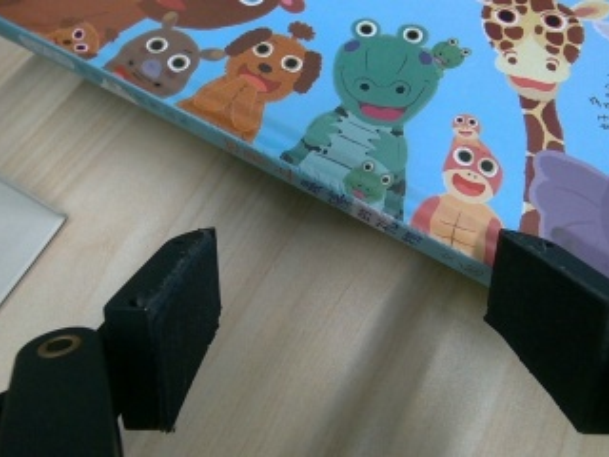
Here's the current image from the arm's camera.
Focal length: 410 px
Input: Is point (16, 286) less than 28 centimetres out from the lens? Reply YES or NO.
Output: YES.
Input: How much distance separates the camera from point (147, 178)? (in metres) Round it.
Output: About 0.15 metres.
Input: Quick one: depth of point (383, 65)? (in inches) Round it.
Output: About 5 inches.
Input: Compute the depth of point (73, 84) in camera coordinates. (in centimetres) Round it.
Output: About 16 centimetres.
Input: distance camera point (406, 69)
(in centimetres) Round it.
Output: About 12 centimetres.
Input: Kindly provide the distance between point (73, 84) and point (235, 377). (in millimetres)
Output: About 127 millimetres.
